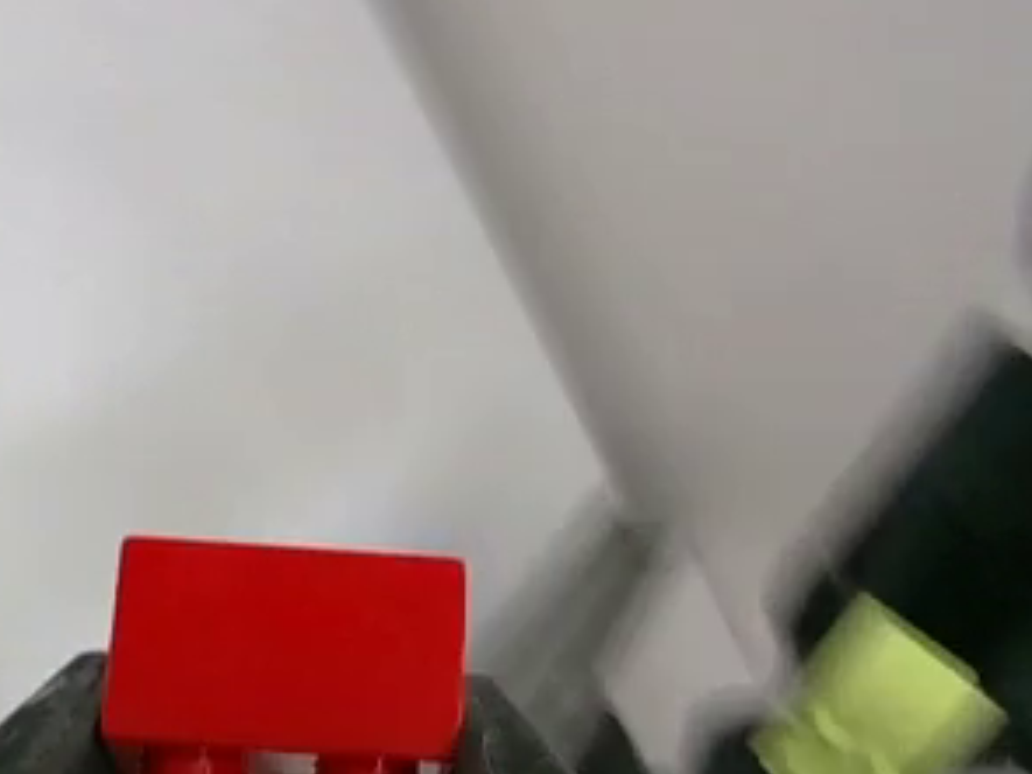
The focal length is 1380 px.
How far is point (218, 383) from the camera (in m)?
0.567
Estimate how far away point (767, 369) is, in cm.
84.8
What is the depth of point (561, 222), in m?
0.873
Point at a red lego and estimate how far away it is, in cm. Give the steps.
Pixel: (281, 677)
Opposite edges: (107, 703), (459, 725)
Size in pixels = √((459 − 107)² + (725 − 703)²) = 353 px
True size ≈ 3.2 cm
Depth = focal length × true size / size in pixels = 1380 × 3.2 / 353 = 12.5 cm
